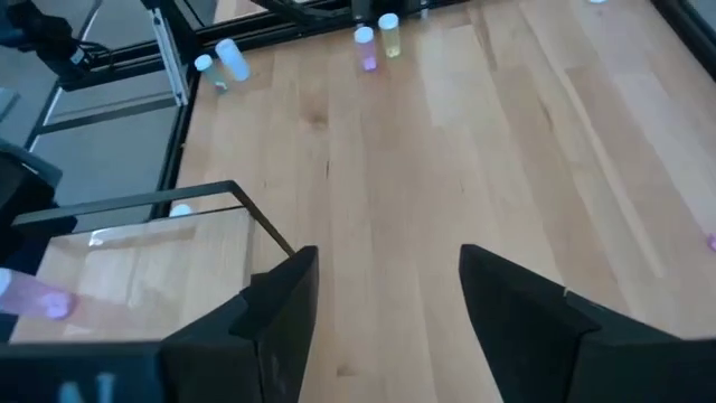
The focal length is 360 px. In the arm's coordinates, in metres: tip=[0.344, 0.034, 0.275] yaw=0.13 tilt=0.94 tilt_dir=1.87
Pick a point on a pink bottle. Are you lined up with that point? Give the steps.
Pink bottle: at (30, 298)
Where the gripper would land, going straight down: (432, 369)
Error right in the image ~ -0.275 m
Error up in the image ~ 0.031 m
Image right, in the arm's axes = (cos(yaw), sin(yaw)) = (cos(0.13), sin(0.13)) = (0.992, 0.130)
Image up, in the arm's axes = (-sin(yaw), cos(yaw)) = (-0.130, 0.992)
Move = error right * image right + error up * image up = -0.275 * (0.992, 0.130) + 0.031 * (-0.130, 0.992) = (-0.277, -0.005) m
Goal = tip + move = (0.344, 0.034) + (-0.277, -0.005) = (0.067, 0.029) m
Distance to move = sqrt((-0.277)**2 + (-0.005)**2) = 0.277 m
Lined up (within 0.02 m)? 0.277 >= 0.02, so no
